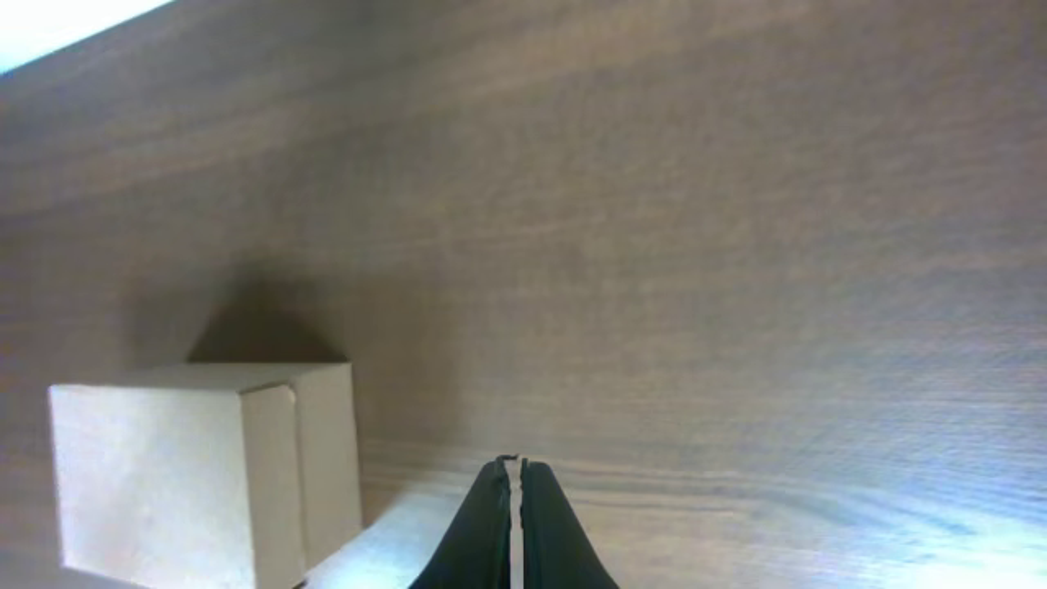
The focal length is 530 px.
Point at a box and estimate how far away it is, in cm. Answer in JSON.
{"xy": [208, 468], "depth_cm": 32.4}
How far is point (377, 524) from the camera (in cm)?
40.4
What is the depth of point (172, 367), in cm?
45.8
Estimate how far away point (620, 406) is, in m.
0.329
